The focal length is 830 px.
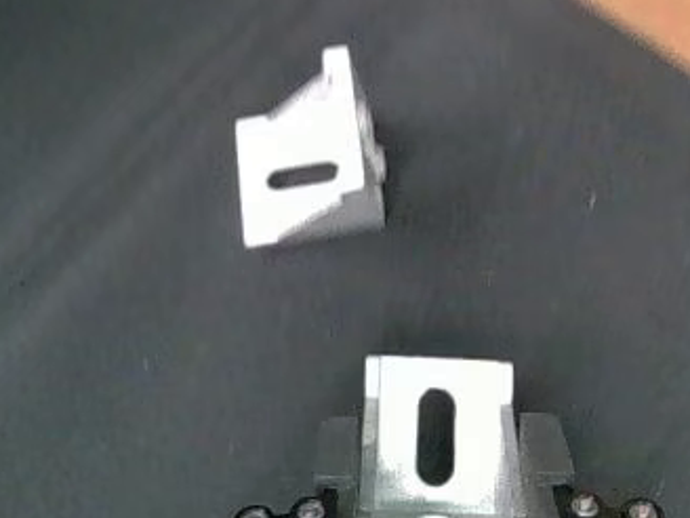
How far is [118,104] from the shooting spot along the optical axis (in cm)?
25.3

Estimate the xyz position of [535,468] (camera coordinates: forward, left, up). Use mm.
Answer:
(151, -34, -37)

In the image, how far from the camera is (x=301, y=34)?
0.248 m

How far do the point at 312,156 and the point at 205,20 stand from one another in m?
0.062

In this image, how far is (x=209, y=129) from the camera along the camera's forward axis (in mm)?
247

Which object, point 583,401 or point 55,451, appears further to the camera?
point 55,451

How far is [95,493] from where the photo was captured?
23.0 centimetres

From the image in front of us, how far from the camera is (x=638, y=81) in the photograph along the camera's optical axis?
0.749 ft

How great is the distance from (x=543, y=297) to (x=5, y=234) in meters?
0.158

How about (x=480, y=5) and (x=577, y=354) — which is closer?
(x=577, y=354)

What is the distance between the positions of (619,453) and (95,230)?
0.157 m

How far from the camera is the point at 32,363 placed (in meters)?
0.241

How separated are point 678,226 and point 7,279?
19.1 cm

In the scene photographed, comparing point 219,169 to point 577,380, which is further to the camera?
point 219,169

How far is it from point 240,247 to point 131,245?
33mm

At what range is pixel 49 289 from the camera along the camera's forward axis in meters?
0.244

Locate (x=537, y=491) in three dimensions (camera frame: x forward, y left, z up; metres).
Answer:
(0.147, -0.034, -0.040)

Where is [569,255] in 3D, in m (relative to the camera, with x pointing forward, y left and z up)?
(0.221, -0.060, 0.001)

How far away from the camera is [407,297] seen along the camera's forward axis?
0.226 meters

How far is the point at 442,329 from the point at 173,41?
0.399 ft

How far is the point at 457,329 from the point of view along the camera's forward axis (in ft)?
0.729
